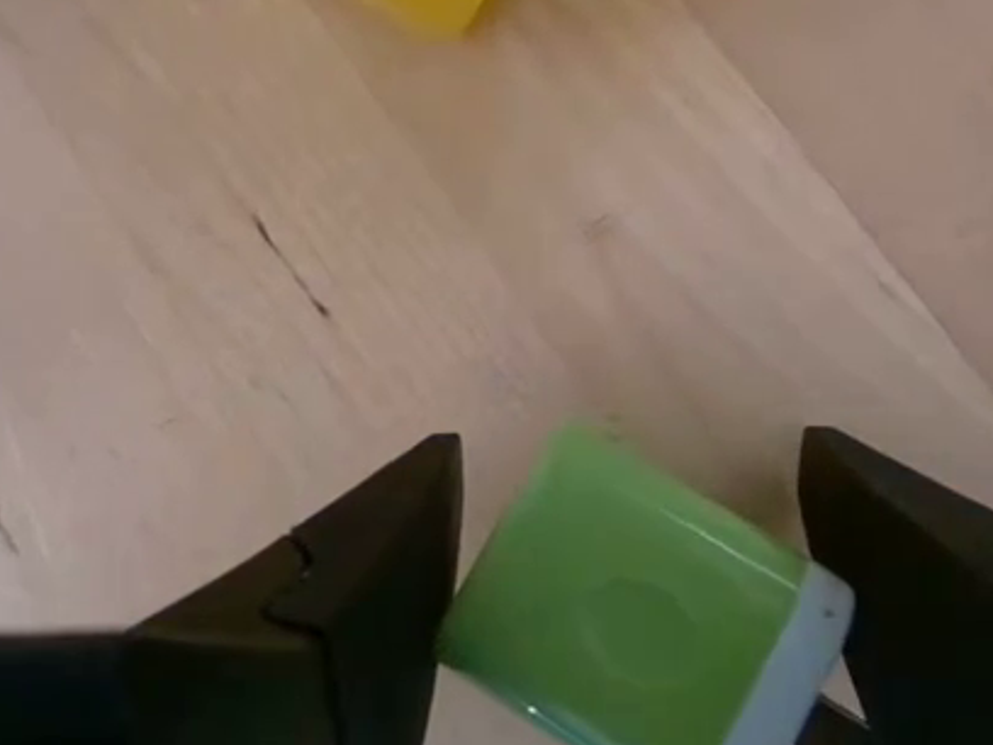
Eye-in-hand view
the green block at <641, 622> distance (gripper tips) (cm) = 3
